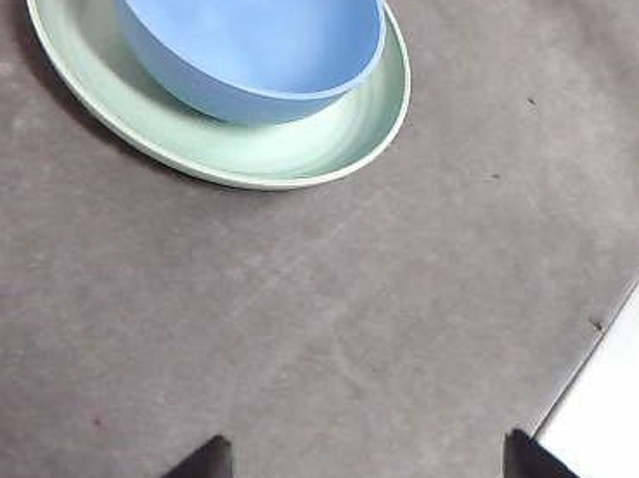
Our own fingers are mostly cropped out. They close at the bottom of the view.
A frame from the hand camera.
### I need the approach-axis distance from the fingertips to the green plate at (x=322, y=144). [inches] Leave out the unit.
12.3

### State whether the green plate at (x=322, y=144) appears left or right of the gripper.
left

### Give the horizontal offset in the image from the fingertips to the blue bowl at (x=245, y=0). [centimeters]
left by 7.2

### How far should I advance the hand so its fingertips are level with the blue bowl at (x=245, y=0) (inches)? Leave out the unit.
14.3

